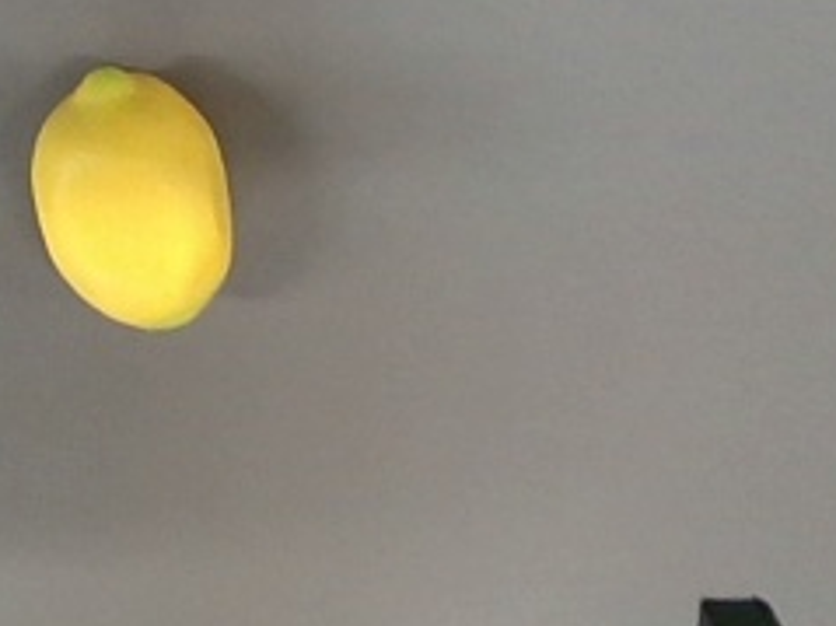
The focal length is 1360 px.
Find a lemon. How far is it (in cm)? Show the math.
Pixel: (127, 166)
Edges: (131, 71), (131, 323)
Size in the image = 323 − 71 = 252 px
Physical size ≈ 8.2 cm
Depth = focal length × physical size ÷ size in the image = 1360 × 8.2 ÷ 252 = 44.3 cm
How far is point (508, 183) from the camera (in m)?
0.481
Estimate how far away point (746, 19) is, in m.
0.459
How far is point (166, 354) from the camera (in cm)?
50.7
